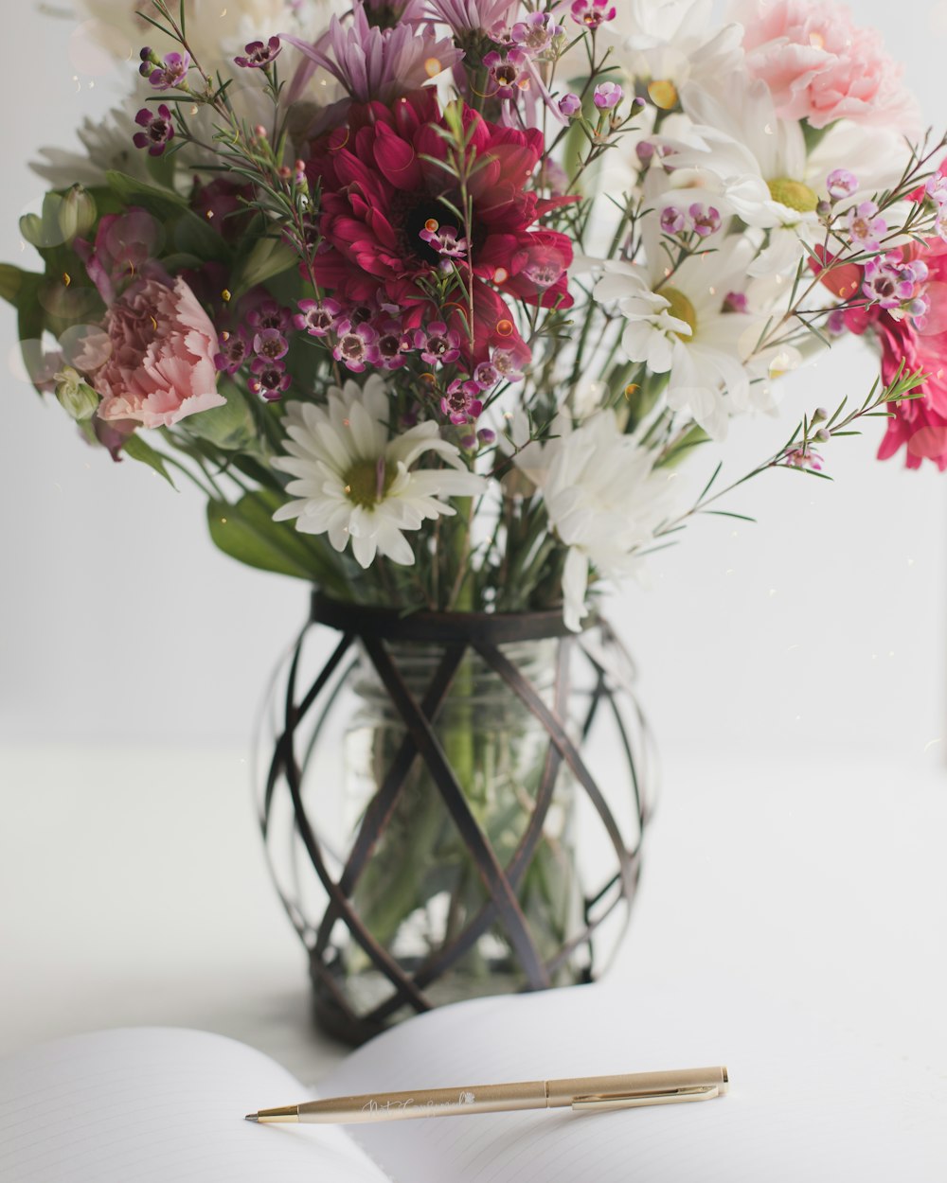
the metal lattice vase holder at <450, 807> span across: 14 cm.
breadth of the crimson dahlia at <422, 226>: 9 cm.
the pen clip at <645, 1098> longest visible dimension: 4 cm.
